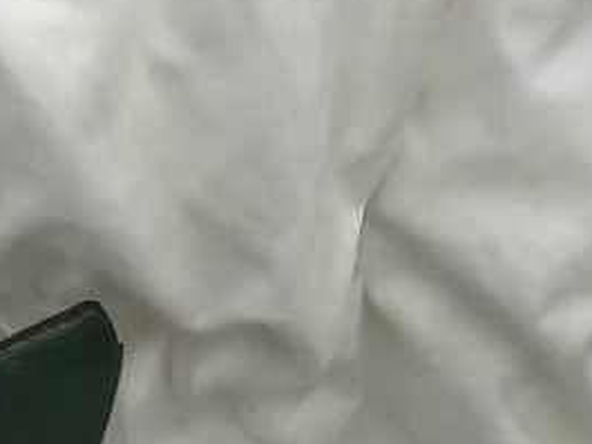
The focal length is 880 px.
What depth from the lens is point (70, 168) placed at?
122 millimetres

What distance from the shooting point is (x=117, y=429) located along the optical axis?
173 mm

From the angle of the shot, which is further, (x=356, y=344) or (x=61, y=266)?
(x=356, y=344)

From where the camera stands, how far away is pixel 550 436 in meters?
0.171

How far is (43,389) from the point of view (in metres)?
0.125

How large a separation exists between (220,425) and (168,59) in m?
0.080

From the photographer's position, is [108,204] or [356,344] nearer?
[108,204]

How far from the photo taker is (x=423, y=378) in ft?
0.578

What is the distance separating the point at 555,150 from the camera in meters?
0.155

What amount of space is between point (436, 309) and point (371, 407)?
0.096 feet

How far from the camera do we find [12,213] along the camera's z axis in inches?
4.96

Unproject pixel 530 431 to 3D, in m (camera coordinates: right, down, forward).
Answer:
(0.047, 0.042, 0.171)

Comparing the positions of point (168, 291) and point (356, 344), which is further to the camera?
point (356, 344)

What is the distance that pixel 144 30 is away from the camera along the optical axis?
0.123 m

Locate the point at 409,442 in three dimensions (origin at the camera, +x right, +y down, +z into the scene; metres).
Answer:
(0.024, 0.047, 0.185)

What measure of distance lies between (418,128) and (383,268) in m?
0.030

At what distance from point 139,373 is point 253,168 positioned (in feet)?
0.173

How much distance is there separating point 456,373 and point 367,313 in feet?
0.071

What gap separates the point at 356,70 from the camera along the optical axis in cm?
14.7

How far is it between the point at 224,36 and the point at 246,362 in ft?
0.209

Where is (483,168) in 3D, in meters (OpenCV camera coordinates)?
(0.035, -0.010, 0.161)
